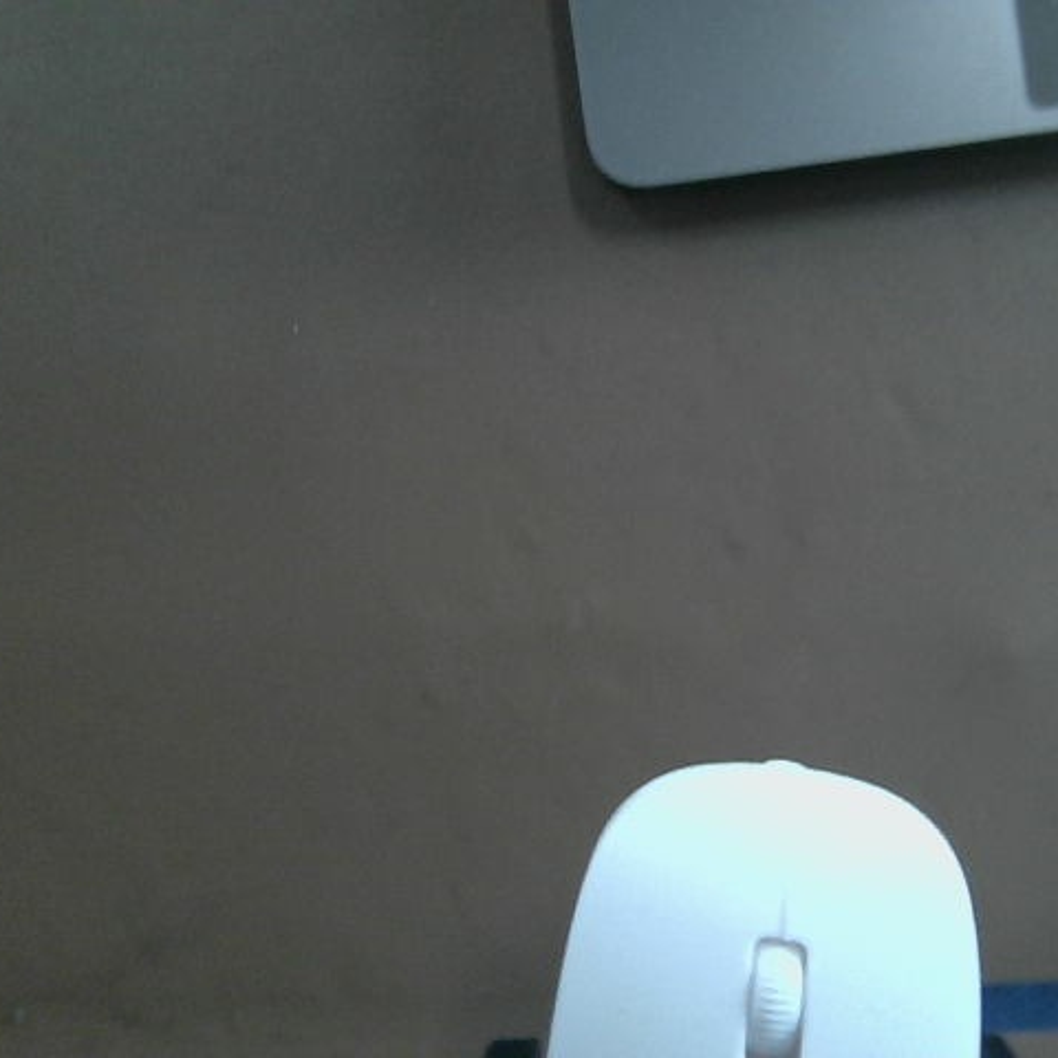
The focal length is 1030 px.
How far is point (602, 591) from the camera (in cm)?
20.7
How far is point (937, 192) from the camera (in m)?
0.207
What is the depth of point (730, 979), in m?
0.127
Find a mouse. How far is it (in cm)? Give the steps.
Pixel: (772, 909)
Edges: (576, 909), (970, 909)
Apparent size = 970 - 576 = 394 px
Physical size: about 5.1 cm
Depth = focal length * physical size / apparent size = 1030 * 5.1 / 394 = 13.3 cm
